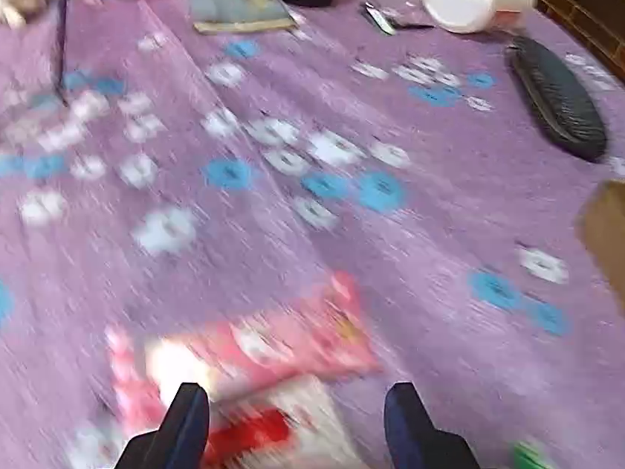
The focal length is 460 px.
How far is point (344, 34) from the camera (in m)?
0.341
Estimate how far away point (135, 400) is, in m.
0.147
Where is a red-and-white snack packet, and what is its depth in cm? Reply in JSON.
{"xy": [314, 336], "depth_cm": 15.7}
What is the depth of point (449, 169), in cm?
25.0
